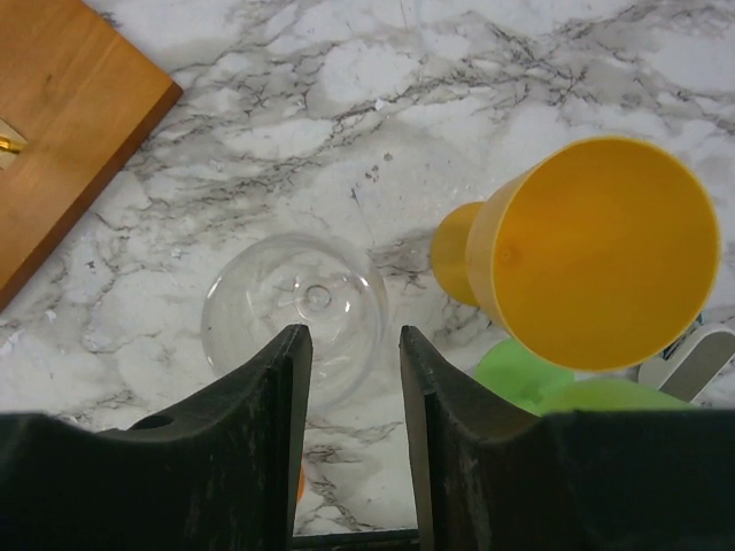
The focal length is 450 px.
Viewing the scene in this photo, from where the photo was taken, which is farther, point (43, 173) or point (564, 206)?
point (43, 173)

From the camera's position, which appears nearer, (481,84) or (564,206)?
(564,206)

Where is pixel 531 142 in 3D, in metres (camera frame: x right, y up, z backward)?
(0.114, 0.097, -0.319)

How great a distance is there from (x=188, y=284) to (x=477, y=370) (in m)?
0.216

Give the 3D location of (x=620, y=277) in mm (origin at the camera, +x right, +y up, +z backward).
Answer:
(106, 1, -189)

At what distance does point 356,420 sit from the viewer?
327mm

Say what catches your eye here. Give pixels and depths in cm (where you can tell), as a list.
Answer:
- yellow cup [596, 254]: 19.5 cm
- wine glass [296, 310]

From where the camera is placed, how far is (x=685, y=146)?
0.320 m

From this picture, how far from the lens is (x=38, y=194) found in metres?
0.296

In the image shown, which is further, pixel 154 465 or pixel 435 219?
pixel 435 219

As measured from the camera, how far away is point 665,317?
0.167m

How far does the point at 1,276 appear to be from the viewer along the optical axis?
11.69 inches

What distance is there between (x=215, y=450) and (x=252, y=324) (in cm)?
26.9

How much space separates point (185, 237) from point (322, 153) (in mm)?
113

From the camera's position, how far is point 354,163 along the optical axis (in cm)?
31.7

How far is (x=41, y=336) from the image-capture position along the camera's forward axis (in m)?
0.320

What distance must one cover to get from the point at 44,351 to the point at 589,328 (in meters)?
0.354

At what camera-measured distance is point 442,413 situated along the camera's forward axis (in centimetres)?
7.7
